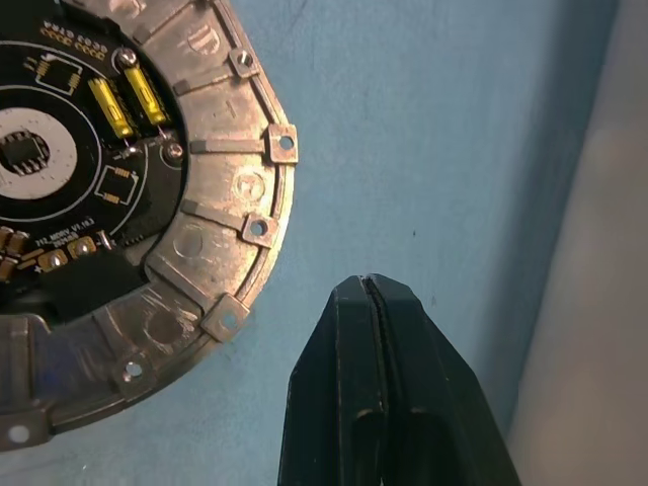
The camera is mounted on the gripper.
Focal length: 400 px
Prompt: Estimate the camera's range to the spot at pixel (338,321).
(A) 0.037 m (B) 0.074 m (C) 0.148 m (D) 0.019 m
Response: B

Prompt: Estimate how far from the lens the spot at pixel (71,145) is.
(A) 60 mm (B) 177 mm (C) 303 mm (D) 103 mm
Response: D

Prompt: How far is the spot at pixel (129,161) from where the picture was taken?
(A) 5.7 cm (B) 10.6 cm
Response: B

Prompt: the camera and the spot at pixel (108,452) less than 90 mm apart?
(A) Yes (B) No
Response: B

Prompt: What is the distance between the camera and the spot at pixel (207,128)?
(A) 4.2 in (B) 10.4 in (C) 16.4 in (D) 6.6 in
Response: A

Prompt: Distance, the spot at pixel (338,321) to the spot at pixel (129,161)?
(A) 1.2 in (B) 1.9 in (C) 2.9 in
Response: C

